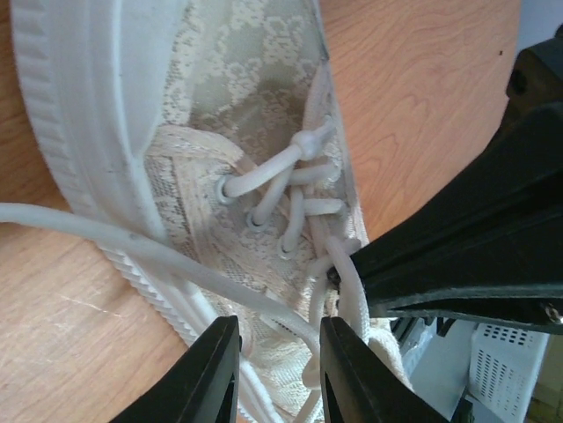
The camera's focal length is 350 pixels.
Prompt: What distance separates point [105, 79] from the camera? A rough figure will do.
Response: 8 centimetres.

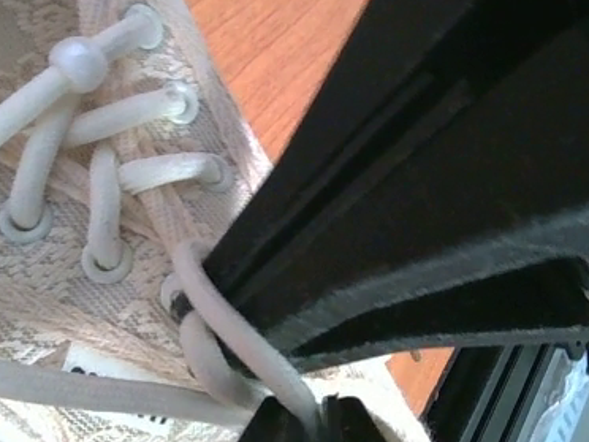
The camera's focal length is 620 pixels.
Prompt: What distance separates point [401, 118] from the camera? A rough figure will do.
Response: 8 centimetres.

